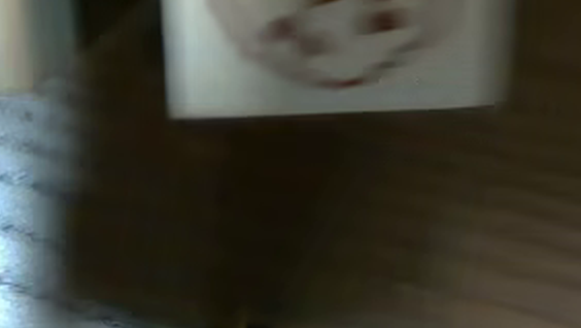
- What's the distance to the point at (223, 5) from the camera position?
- ~6.1 cm
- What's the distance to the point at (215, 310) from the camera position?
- ~10.2 cm
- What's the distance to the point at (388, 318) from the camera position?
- ~10.6 cm
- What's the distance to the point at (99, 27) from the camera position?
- ~8.8 cm
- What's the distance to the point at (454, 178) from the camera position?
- ~10.1 cm
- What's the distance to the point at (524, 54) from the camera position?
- ~9.8 cm
